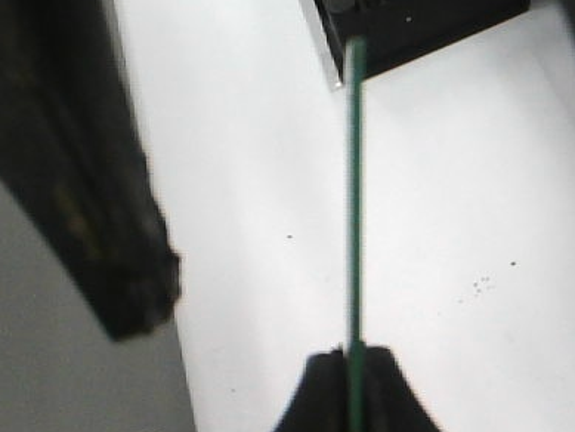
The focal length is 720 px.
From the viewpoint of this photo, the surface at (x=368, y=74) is 0.31 meters away.
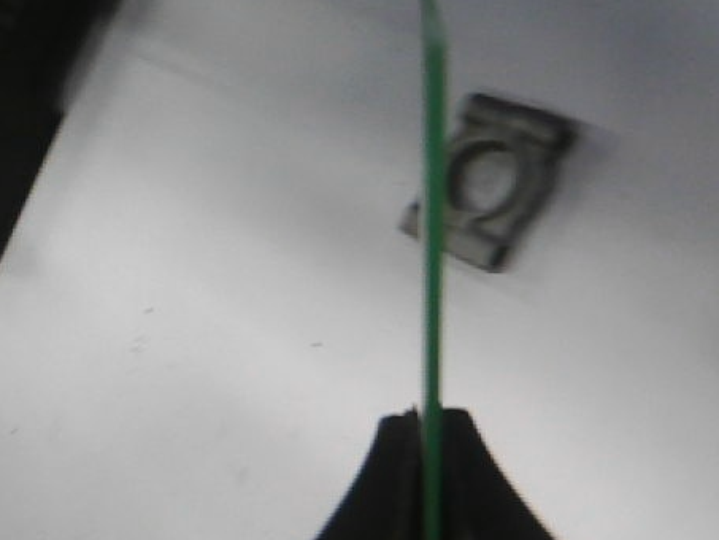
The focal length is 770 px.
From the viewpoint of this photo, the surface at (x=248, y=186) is 0.29 meters away.
